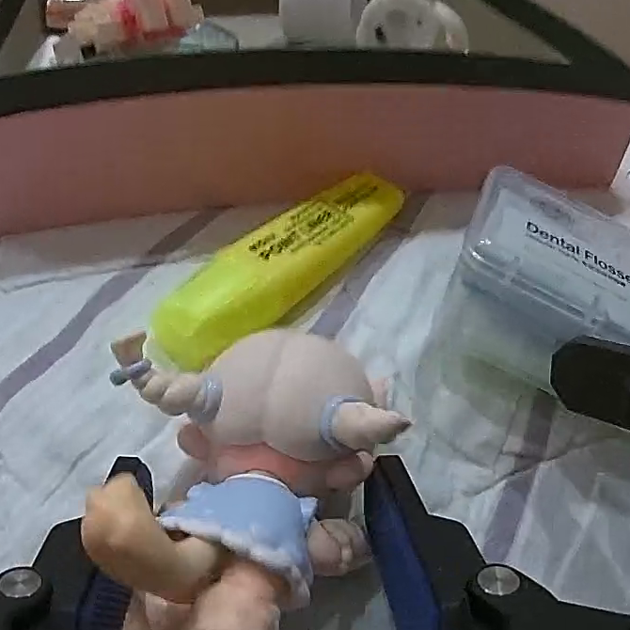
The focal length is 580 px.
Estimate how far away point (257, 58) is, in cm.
16.8
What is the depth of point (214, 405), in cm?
10.6
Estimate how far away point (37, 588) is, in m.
0.07
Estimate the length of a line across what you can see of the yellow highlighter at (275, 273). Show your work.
Actual size: about 2.8 cm
Endpoints: (249, 231), (296, 308)
Size in the image = sqrt((296 - 249)^2 + (308 - 231)^2) = 90 px
